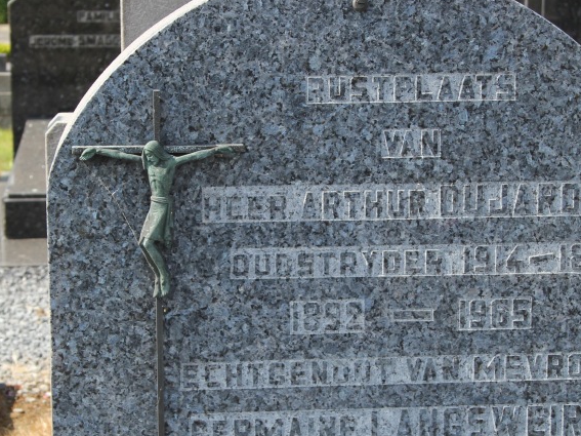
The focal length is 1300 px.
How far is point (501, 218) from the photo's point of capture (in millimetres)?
2825

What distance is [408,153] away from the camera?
2807 millimetres

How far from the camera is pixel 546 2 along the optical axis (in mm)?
10213

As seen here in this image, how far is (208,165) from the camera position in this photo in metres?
2.77

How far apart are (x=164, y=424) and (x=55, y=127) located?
0.69 m

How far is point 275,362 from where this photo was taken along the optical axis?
9.37ft

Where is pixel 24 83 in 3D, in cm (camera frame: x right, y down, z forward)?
(-193, -97, 946)

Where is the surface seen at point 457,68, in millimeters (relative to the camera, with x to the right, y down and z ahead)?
(360, -322, 2794)

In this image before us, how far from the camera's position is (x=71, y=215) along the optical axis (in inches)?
109

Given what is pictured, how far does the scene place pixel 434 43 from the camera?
9.14 ft

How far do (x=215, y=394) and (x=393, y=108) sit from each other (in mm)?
737

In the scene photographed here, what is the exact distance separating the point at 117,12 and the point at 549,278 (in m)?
6.93

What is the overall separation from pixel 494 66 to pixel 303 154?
45 cm

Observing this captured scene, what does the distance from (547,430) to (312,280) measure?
2.09 ft

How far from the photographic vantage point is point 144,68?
8.97 feet

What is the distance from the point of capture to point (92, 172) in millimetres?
2753

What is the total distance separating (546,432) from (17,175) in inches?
230

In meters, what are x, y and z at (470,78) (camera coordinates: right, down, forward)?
(0.39, -0.30, 2.80)
